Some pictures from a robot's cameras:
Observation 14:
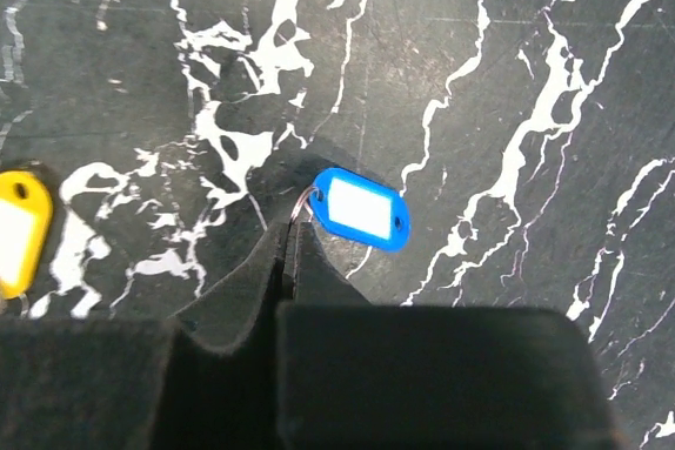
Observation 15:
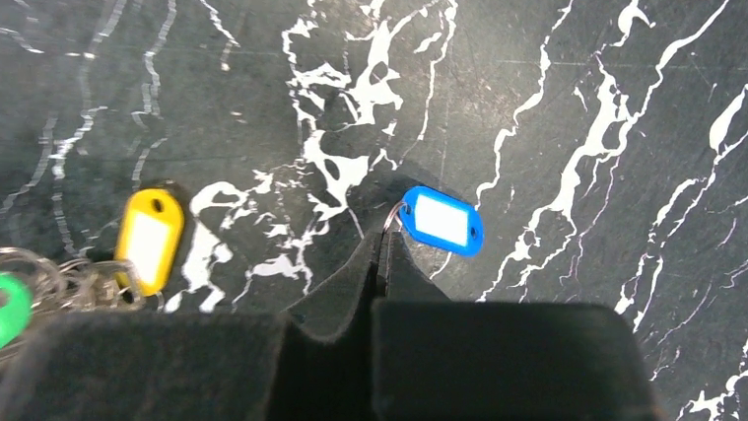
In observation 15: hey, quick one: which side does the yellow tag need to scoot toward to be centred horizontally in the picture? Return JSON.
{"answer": "right"}

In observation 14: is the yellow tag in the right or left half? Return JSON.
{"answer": "left"}

